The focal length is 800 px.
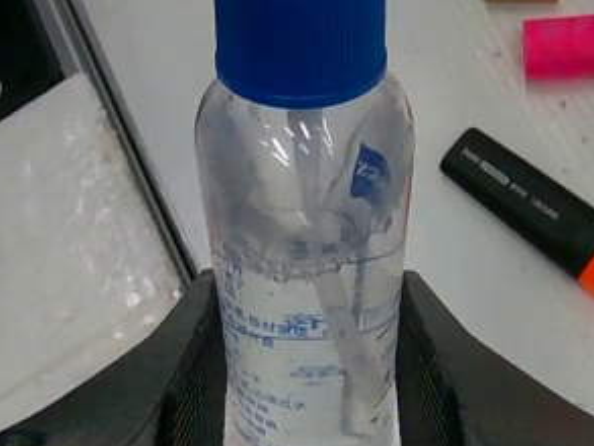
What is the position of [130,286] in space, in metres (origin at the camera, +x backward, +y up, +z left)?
(-0.366, -0.028, 0.075)

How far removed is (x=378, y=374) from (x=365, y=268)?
22mm

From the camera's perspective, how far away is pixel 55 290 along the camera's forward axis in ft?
1.23

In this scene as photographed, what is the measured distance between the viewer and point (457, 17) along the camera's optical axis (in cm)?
35.4

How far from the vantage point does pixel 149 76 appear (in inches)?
15.52

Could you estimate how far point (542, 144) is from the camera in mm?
332

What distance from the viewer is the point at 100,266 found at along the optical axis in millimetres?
372

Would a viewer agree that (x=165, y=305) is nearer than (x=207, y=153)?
No

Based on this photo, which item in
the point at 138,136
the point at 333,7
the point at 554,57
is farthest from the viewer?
the point at 138,136

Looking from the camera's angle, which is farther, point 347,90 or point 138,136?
point 138,136

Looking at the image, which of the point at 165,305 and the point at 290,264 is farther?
the point at 165,305

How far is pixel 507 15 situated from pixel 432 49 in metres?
0.04

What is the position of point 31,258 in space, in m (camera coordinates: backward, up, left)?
(-0.383, -0.016, 0.126)

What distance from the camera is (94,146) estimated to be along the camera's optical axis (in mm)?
385

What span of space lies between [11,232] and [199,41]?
13.0 cm

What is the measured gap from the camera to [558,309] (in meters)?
0.32

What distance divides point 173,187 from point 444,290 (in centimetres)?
13.5

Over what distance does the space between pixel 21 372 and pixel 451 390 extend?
1.054 feet

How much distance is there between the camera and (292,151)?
0.10 meters

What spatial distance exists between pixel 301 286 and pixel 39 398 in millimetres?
291

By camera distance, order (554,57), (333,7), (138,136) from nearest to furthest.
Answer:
(333,7) → (554,57) → (138,136)

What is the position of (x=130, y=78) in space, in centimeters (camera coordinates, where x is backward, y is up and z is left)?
(-39.7, 7.3, 8.3)

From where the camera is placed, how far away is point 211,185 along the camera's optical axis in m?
0.11
